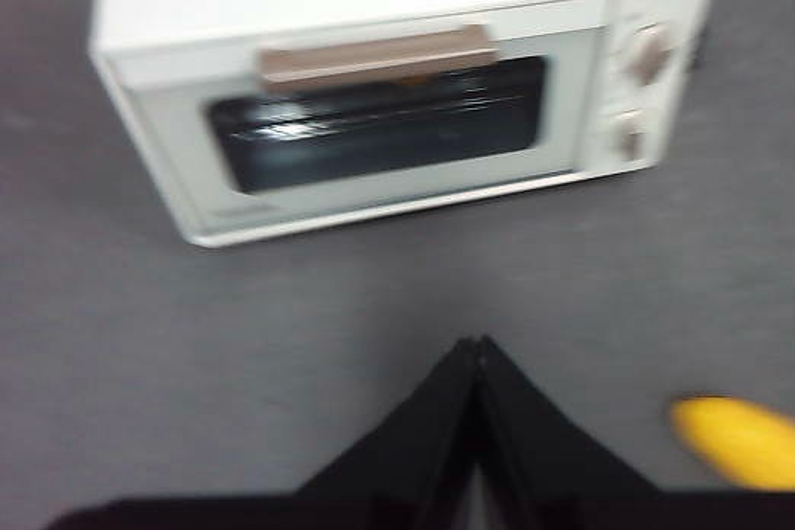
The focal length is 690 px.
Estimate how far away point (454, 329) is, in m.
0.497
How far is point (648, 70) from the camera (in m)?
0.463
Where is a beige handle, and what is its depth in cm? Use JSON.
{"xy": [288, 70], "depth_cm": 38.0}
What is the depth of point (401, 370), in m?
0.476
